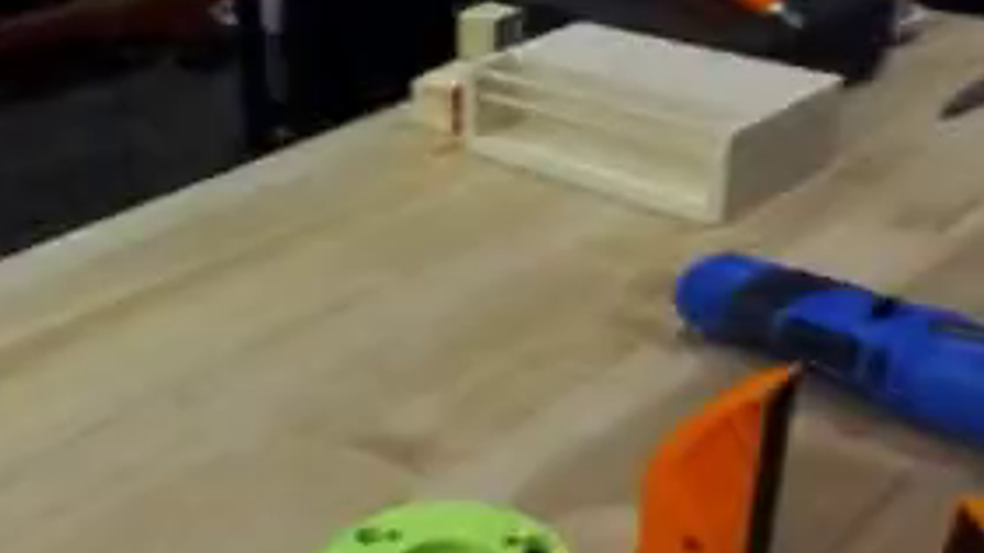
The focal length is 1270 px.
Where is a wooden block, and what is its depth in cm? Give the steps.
Position in the image: (674, 127)
Edge pixels: (466, 86), (826, 160)
Size in the image = √((826 − 466)² + (160 − 86)²) = 368 px
Actual size ≈ 21.2 cm
Depth = focal length × actual size / size in the image = 1270 × 21.2 / 368 = 73.2 cm
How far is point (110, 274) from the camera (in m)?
0.665
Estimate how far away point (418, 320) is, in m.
0.606
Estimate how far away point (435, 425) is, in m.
0.530
